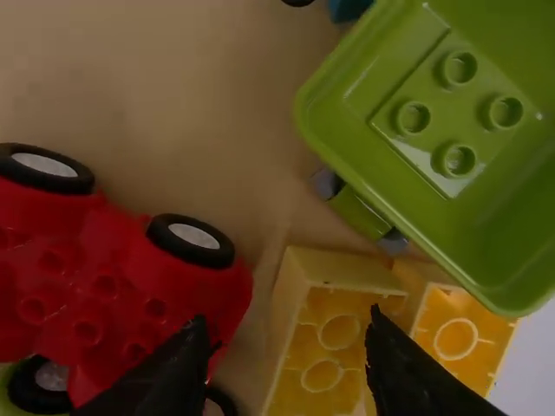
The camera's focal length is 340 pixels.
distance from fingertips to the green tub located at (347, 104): 0.065 meters
